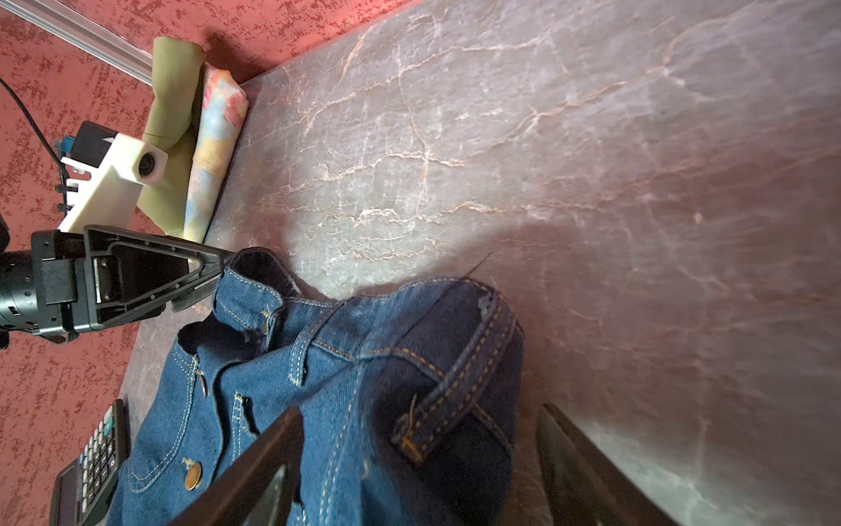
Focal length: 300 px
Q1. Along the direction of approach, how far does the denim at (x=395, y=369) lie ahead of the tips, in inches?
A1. Approx. 0.4 inches.

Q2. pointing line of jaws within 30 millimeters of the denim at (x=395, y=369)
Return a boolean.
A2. True

